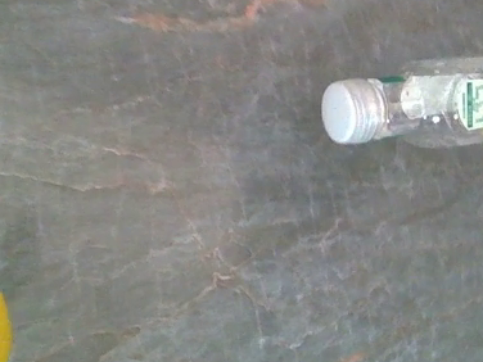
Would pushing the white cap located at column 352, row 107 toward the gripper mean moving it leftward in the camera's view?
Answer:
Yes
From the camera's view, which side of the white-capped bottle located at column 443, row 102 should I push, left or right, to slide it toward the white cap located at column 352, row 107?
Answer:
Right
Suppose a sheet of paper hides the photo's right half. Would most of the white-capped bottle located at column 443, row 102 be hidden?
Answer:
Yes
